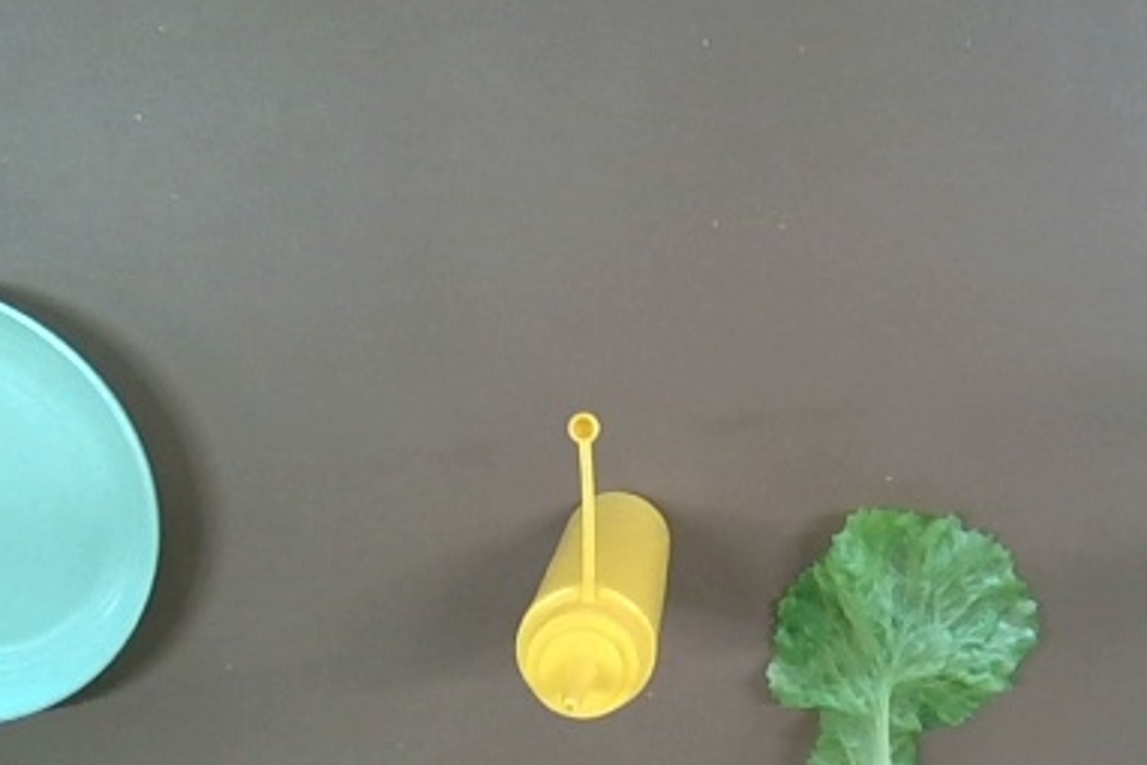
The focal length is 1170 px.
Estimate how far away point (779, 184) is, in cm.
49.3
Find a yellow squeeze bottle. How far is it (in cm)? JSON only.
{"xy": [590, 631], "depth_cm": 38.2}
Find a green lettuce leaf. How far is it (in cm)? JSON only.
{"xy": [908, 628], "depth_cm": 52.5}
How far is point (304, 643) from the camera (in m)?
0.537
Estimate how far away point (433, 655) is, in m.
0.540
